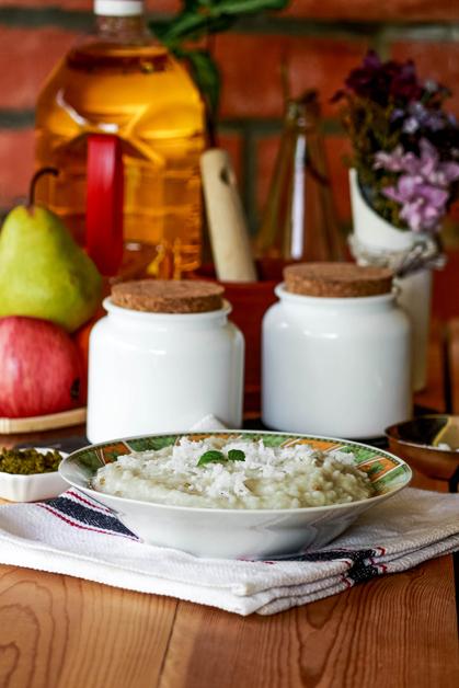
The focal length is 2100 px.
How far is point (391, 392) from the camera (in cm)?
153.5
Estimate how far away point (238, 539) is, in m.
1.261
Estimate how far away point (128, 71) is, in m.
1.792
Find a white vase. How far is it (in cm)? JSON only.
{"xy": [409, 286], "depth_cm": 169.7}
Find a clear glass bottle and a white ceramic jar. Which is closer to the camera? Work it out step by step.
Clear glass bottle: pixel (300, 193), depth ~ 179.2 cm
White ceramic jar: pixel (336, 363), depth ~ 151.9 cm
Compare the depths: 151.9 < 179.2
Answer: white ceramic jar
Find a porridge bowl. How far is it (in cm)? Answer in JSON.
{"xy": [237, 490], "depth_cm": 125.1}
